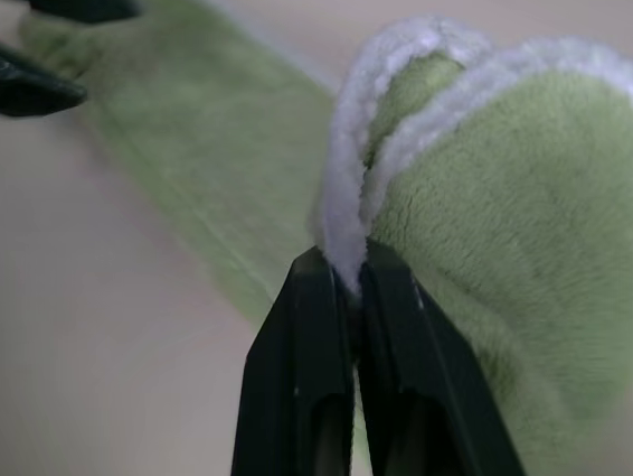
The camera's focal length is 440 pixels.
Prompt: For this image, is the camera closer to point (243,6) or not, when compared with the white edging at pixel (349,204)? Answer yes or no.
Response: No

